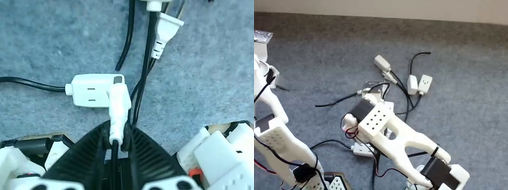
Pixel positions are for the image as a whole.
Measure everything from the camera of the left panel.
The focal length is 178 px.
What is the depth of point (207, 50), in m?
0.177
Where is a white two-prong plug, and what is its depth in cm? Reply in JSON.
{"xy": [119, 105], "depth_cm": 12.4}
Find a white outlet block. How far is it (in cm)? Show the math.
Pixel: (93, 90)
Edge pixels: (95, 73), (95, 107)
Apparent span = 107 − 73 = 34 px
Actual span ≈ 3.2 cm
Distance from the camera = focal length × actual span ÷ apparent span = 178 × 3.2 ÷ 34 = 16.8 cm
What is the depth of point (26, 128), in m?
0.198
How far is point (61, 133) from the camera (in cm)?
20.6
